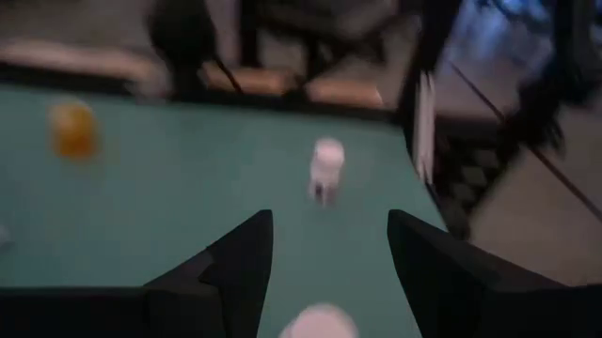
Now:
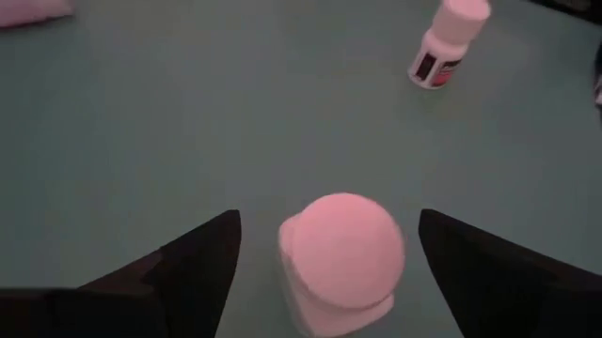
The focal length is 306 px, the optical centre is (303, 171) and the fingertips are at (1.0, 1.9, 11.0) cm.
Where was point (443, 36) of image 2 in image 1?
[322, 169]
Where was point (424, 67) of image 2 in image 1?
[318, 191]
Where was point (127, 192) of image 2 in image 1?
out of view
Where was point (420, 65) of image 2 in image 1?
[316, 191]
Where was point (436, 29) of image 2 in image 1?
[317, 167]
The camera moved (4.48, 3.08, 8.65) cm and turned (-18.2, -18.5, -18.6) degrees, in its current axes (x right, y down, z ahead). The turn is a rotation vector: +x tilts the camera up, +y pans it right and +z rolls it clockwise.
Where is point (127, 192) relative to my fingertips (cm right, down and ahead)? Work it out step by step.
In image 1: out of view, so can't triangulate
Depth by eye ≈ 19.2 cm
Right of the camera ≈ -11.2 cm
Down from the camera ≈ 1.3 cm
From the fingertips = (right, down, depth) - fingertips = (-11.2, 1.3, 19.2) - (1.0, 1.9, 11.0) = (-12.2, -0.6, 8.2) cm
If I closed now, would that point be between the fingertips? no
